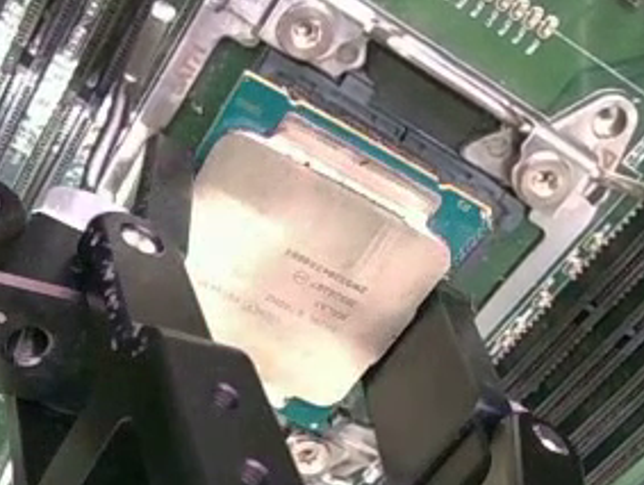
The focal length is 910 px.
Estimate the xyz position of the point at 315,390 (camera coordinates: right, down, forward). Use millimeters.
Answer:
(-1, 26, 158)

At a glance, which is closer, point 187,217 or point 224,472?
point 224,472

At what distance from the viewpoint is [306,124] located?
145 mm

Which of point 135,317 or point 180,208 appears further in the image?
point 180,208

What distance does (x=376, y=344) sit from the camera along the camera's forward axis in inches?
6.18

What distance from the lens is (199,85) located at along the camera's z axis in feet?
0.479

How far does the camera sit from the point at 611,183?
150 mm

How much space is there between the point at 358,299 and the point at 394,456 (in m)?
0.028

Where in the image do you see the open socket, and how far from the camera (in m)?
[369,105], 0.148 m

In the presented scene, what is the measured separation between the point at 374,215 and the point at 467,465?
1.65 inches

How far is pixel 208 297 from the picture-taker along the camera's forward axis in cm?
15.1

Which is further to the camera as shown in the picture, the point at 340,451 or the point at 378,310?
the point at 340,451

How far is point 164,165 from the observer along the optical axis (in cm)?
14.4

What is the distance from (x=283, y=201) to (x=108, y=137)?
0.032 metres

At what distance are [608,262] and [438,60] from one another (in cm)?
5.2

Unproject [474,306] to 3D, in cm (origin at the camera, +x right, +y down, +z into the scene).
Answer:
(2.8, 1.2, 16.9)

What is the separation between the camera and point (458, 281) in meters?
0.166

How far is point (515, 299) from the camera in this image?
16.8cm

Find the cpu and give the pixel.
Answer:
[322, 251]
